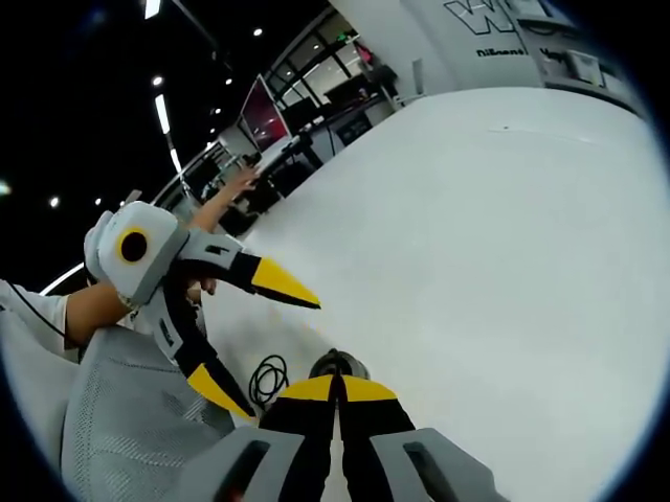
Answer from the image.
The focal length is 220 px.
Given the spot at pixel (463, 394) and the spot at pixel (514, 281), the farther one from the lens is the spot at pixel (514, 281).
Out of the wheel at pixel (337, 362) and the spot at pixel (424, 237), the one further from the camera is the spot at pixel (424, 237).
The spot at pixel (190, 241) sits 15 cm from the camera.
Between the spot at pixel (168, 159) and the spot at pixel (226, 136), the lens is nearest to the spot at pixel (168, 159).
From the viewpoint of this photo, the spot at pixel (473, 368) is 11 cm away.
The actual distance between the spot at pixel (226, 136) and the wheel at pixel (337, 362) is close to 555 cm.
